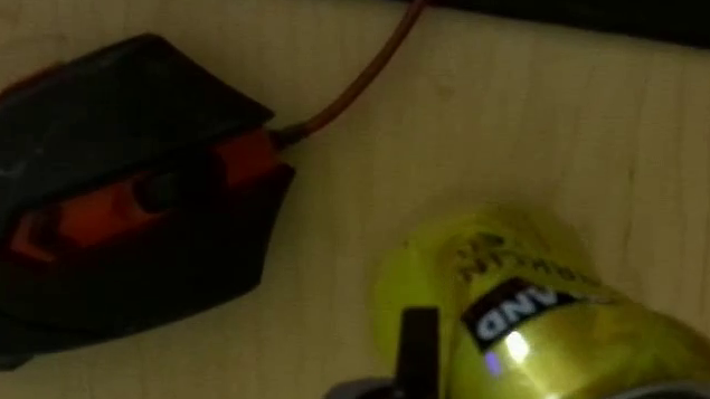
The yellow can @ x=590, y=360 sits 0.128 m from the camera.
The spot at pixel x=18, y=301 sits 0.182 m from the camera.
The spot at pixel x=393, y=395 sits 0.121 m from the camera.
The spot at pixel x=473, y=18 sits 0.207 m from the camera.
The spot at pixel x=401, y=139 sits 0.213 m from the camera.
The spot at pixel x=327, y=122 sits 0.208 m from the camera.
